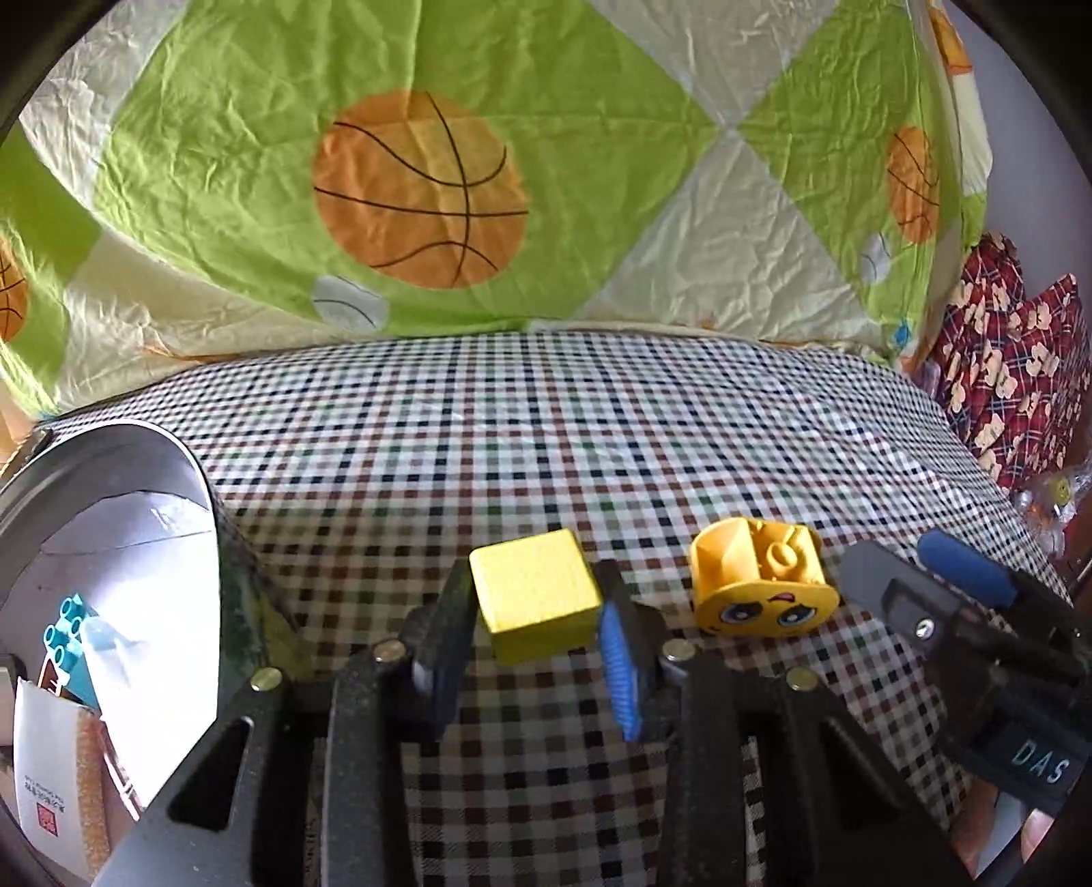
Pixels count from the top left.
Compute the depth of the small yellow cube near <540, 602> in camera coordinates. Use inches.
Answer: 3.8 in
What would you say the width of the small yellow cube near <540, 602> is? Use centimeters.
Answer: 2.9 cm
